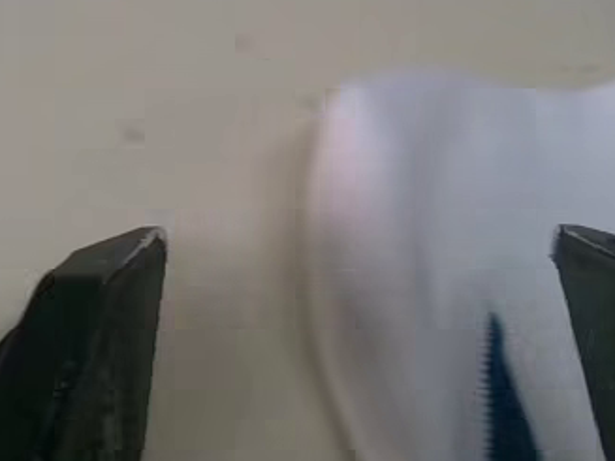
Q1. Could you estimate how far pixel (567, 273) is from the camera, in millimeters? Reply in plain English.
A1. Pixel (567, 273) appears at a camera distance of 93 millimeters.

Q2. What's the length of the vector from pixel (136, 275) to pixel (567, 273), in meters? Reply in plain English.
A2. The actual distance between pixel (136, 275) and pixel (567, 273) is close to 0.052 meters.

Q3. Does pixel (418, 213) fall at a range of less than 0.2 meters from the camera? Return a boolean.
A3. true

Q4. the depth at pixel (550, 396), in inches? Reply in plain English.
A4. Pixel (550, 396) lies at roughly 4.4 inches from the camera.

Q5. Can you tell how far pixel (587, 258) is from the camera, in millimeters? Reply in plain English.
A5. Pixel (587, 258) appears at a camera distance of 89 millimeters.

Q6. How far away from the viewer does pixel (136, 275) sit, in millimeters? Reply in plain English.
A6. Pixel (136, 275) lies at roughly 79 millimeters from the camera.

